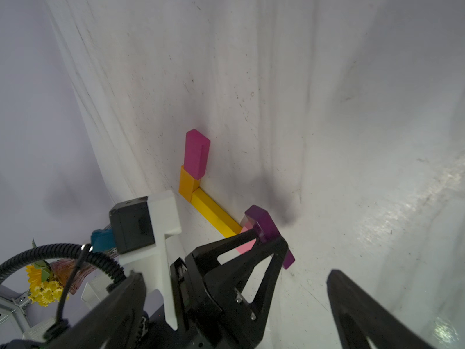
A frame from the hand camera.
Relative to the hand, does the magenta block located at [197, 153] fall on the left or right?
Left.
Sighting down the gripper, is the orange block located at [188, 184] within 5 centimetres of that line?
No.
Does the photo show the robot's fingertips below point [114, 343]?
No.
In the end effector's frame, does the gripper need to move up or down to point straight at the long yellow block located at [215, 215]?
Down.
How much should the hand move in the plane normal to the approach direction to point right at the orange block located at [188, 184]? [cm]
7.1 centimetres to the left, 5.9 centimetres down.
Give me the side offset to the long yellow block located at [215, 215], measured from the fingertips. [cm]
2.9 centimetres to the left.
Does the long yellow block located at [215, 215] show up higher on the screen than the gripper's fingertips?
Yes.
